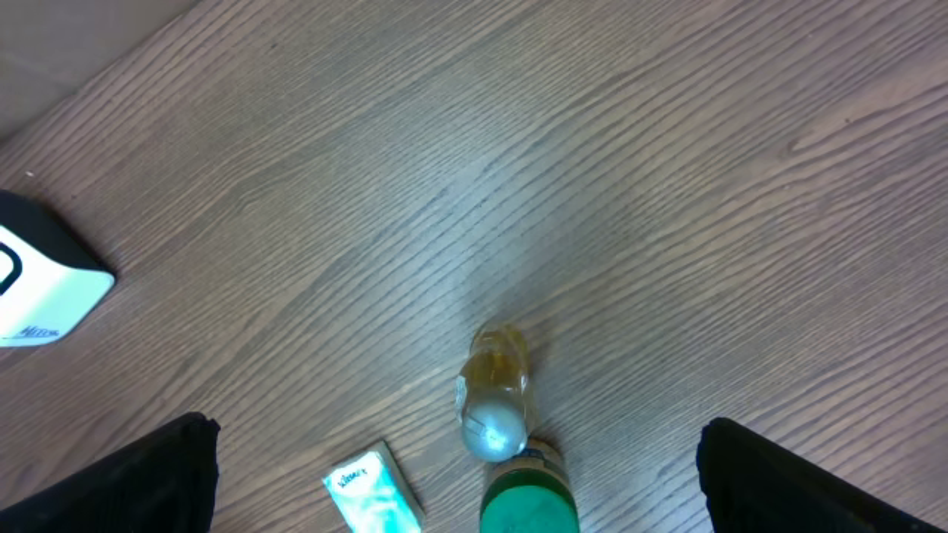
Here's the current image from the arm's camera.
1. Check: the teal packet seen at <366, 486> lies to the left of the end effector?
yes
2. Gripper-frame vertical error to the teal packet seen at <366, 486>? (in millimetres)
The up/down offset of the teal packet seen at <366, 486> from the tool axis, in the gripper's own frame, is 245 mm down.
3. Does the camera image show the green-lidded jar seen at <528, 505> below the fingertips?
Yes.
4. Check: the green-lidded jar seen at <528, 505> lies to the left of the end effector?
no
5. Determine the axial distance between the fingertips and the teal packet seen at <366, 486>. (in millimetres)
Still 198 mm.
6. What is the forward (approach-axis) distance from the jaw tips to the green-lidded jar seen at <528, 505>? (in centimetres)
Something like 14.4 cm.
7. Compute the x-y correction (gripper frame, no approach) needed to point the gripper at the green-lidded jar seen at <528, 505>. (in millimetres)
Shift 36 mm to the right and 198 mm down.
